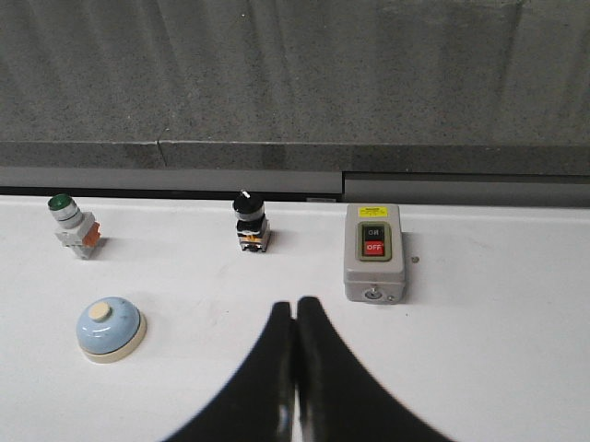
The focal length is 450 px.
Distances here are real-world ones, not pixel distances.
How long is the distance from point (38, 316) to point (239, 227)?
231mm

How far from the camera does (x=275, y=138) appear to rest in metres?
0.532

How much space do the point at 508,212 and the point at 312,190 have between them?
23.5 centimetres

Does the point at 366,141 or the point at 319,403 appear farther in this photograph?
the point at 366,141

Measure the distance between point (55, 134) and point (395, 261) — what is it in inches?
17.64

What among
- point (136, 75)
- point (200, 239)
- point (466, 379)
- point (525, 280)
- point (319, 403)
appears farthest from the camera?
point (136, 75)

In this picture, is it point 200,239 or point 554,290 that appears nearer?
point 554,290

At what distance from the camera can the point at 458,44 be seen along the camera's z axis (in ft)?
2.264

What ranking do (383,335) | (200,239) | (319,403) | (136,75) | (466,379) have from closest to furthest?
(319,403) → (466,379) → (383,335) → (200,239) → (136,75)

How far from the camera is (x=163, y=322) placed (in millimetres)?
465

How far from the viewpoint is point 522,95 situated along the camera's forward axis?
0.560 meters

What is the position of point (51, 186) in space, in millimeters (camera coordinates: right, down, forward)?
(-336, -33, 639)

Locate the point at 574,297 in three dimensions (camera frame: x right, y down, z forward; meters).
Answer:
(0.276, 0.086, 0.447)

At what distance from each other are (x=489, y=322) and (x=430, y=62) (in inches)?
15.15

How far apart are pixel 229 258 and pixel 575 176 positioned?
40.1 cm

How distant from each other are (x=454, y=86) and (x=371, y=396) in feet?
1.935

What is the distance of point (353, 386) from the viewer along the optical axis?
0.074m

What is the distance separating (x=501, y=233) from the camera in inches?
20.43

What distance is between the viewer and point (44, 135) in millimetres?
581

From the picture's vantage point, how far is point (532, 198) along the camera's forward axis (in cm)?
54.3

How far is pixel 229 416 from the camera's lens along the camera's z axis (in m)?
0.066

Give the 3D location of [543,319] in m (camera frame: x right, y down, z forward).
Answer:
(0.237, 0.103, 0.432)

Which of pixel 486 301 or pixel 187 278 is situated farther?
pixel 187 278
